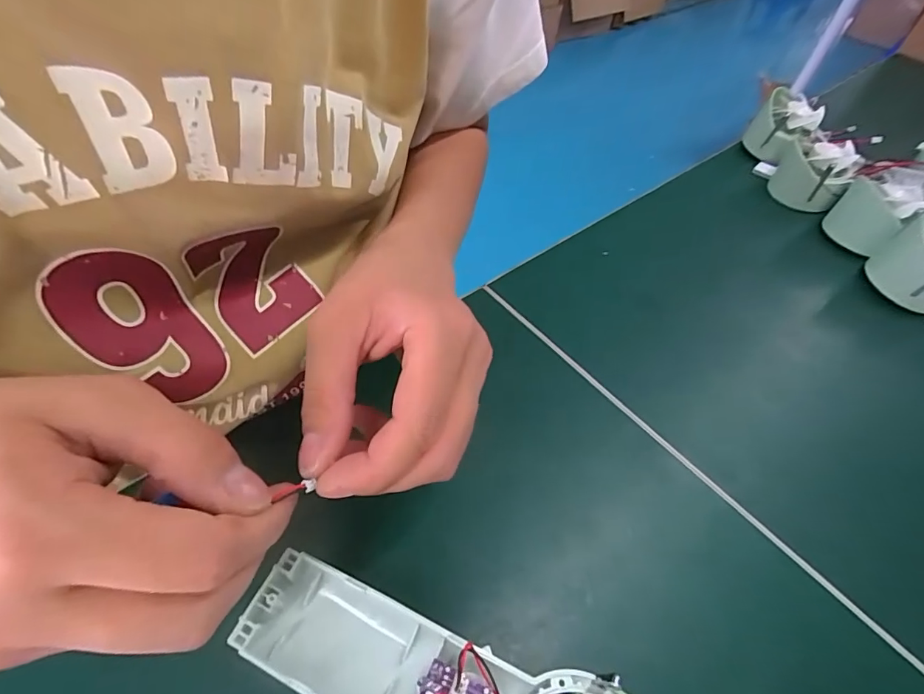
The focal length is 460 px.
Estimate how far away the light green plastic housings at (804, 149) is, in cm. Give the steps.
Edges: (754, 116), (845, 191)
True span ≈ 12.1 cm
Apparent span = √((845 - 754)² + (191 - 116)²) = 118 px
Distance from the camera = focal length · true span / apparent span = 460 · 12.1 / 118 = 47.2 cm
